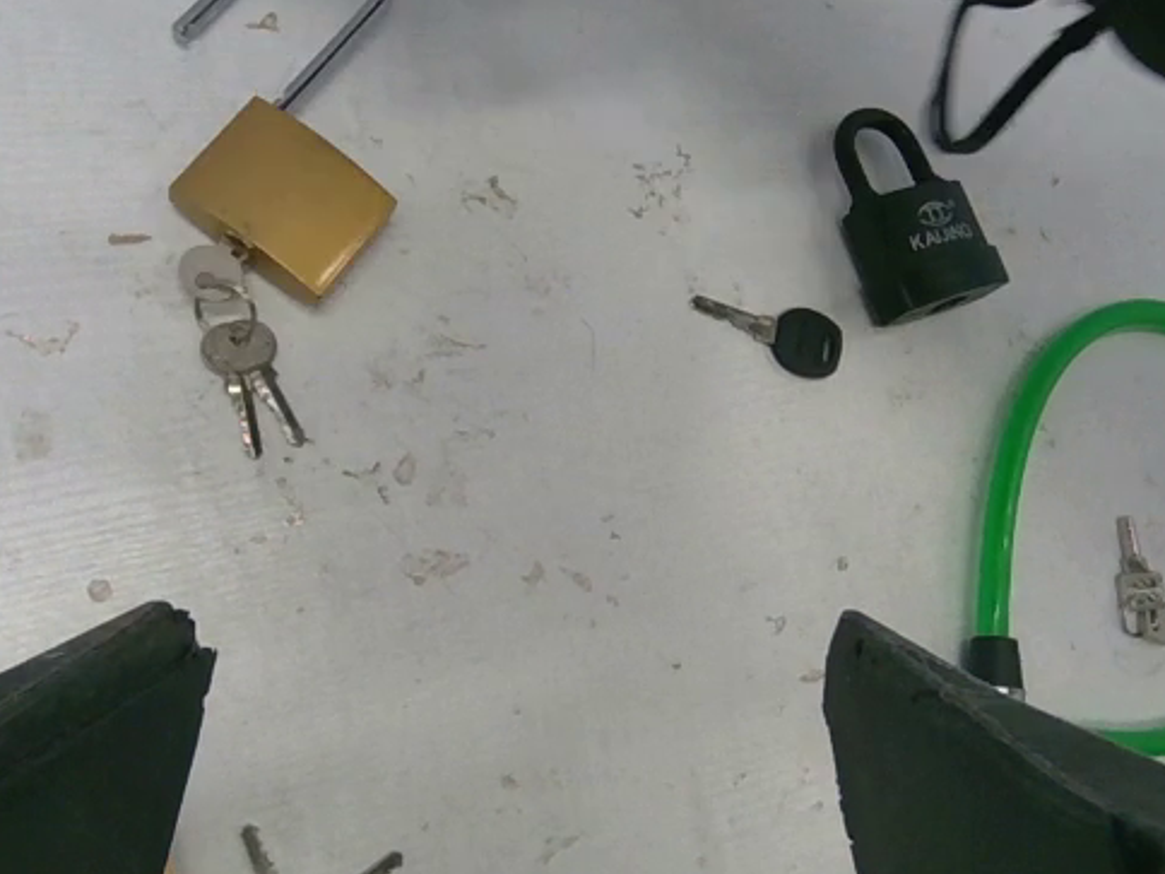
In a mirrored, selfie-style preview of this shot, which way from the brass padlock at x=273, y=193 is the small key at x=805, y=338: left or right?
Left.
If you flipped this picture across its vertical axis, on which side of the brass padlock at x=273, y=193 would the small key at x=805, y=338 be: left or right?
Left.
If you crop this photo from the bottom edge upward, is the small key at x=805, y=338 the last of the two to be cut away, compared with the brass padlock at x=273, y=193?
No.
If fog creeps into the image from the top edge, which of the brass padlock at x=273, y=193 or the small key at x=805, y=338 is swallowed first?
The brass padlock.
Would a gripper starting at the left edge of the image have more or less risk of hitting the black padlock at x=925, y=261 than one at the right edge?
Less.
